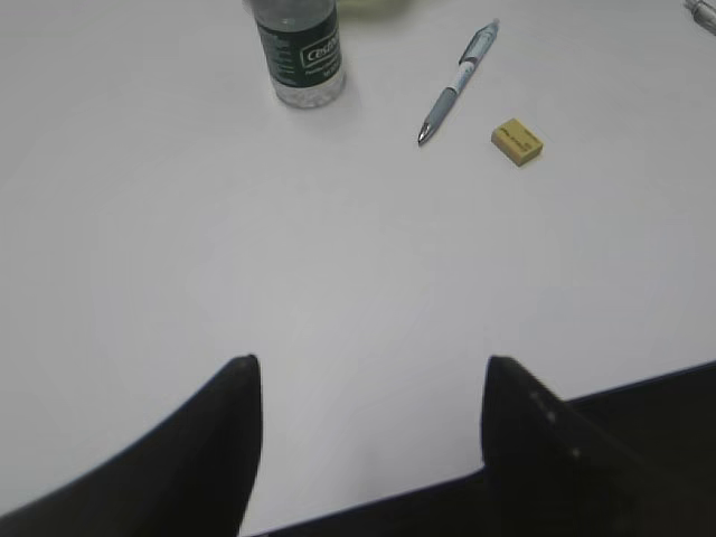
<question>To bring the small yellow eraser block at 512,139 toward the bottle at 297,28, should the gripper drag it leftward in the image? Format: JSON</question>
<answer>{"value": "yes"}</answer>
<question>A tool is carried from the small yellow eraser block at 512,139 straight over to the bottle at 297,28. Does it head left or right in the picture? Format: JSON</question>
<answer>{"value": "left"}</answer>
